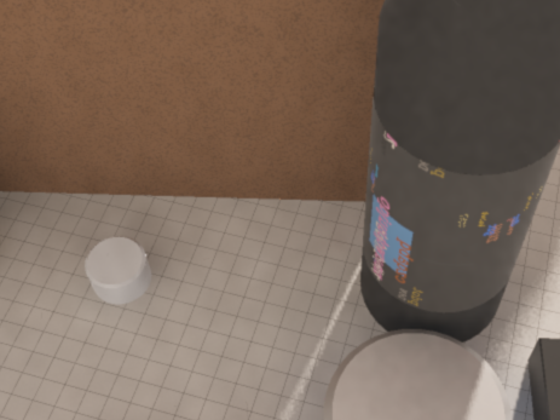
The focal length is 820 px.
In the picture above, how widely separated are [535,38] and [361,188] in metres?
0.21

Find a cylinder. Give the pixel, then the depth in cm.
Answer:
[117,270], 43.1 cm

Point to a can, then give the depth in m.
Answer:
(416, 416), 0.365 m

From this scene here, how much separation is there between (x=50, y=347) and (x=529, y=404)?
24.4 centimetres

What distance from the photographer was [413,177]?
0.31 m

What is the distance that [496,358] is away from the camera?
0.41m

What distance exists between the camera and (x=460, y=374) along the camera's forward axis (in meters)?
0.38

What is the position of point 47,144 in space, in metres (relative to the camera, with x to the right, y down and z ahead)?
(-0.124, -0.035, 0.447)

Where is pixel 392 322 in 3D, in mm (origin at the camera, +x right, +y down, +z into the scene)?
(57, 57, 415)

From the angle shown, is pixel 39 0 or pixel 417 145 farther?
pixel 39 0

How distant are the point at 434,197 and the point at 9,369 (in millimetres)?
242

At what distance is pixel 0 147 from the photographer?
452 millimetres

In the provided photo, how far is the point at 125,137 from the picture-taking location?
0.44m

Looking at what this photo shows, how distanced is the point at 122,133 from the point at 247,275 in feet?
0.33

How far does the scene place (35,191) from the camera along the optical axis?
0.49 metres

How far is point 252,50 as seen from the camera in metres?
0.38

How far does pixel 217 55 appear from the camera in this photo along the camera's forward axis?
38.1 centimetres

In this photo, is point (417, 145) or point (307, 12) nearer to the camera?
point (417, 145)
